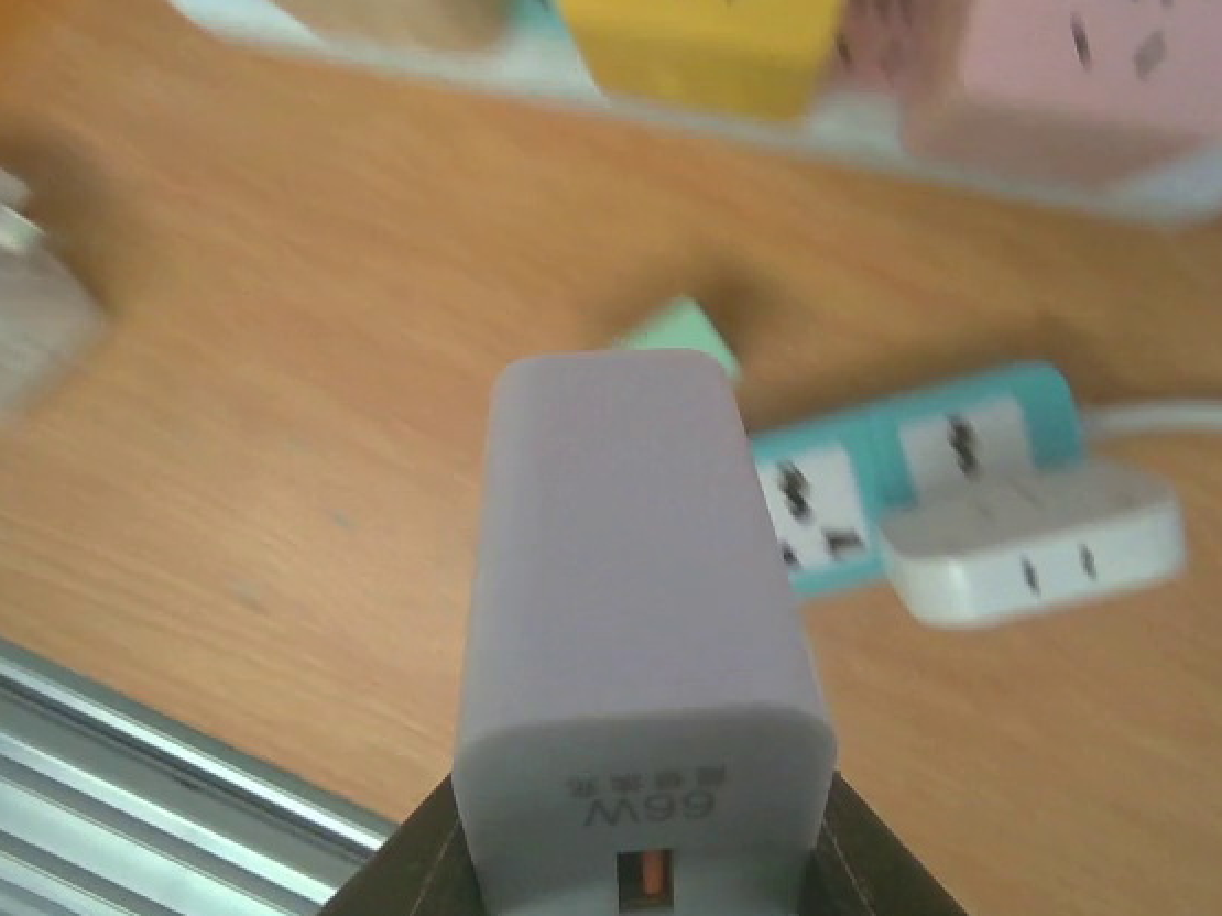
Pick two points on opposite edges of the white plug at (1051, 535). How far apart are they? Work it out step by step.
Real size: about 6.5 cm
Endpoints: (886, 574), (1179, 505)
Size in the image = sqrt((1179 - 886)^2 + (574 - 505)^2) = 301 px
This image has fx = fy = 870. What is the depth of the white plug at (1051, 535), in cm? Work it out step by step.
Distance = focal length * real size / size in the image = 870 * 6.5 / 301 = 18.8 cm
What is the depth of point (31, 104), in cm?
27.7
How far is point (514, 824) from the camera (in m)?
0.067
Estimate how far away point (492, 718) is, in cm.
6.0
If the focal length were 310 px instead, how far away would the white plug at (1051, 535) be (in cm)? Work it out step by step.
Distance = focal length * real size / size in the image = 310 * 6.5 / 301 = 6.7 cm
